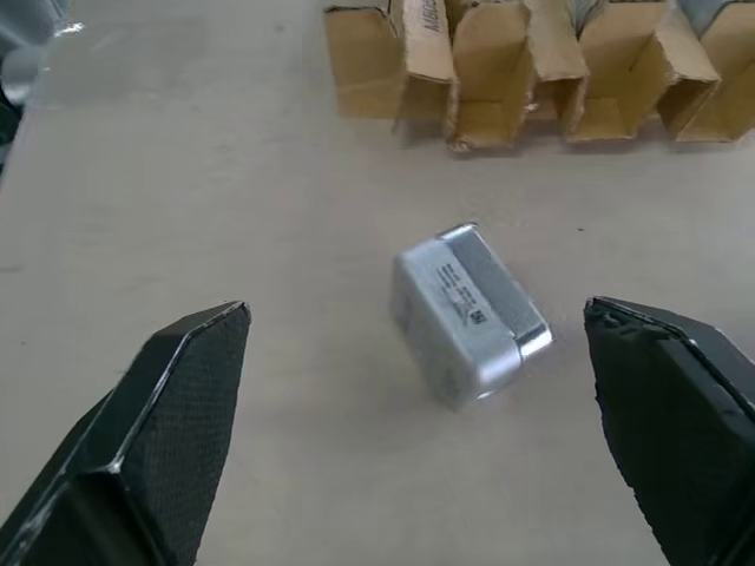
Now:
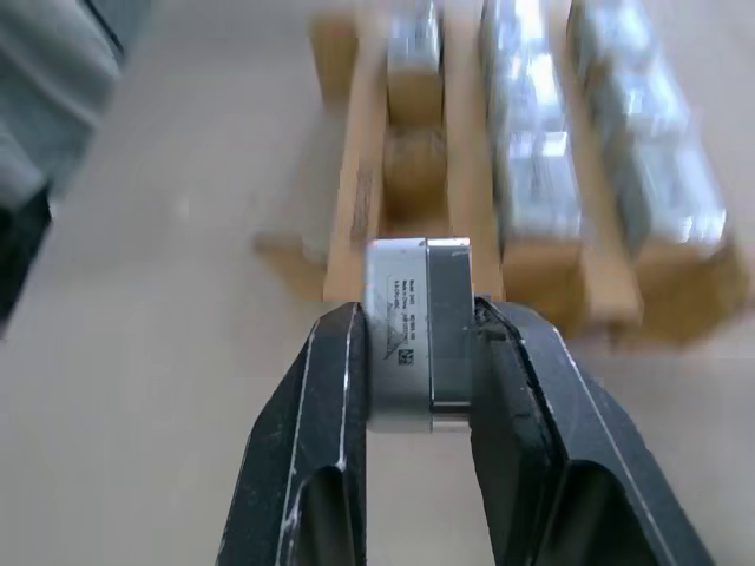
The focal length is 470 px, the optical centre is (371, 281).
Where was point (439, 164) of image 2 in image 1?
out of view
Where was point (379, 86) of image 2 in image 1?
out of view
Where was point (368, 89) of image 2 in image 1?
out of view
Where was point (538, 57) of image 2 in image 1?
out of view
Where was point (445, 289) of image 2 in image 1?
moved
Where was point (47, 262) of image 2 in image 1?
[53, 88]
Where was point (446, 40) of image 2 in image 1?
out of view
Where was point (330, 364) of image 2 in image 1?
on the gripper
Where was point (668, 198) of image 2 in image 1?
out of view
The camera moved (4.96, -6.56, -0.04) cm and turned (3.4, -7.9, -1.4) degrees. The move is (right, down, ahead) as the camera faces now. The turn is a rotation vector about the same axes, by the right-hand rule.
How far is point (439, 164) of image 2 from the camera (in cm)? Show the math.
In image 1: out of view, so can't triangulate
Depth ≈ 18.6 cm
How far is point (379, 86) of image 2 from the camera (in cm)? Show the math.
In image 1: out of view, so can't triangulate
Depth ≈ 21.1 cm
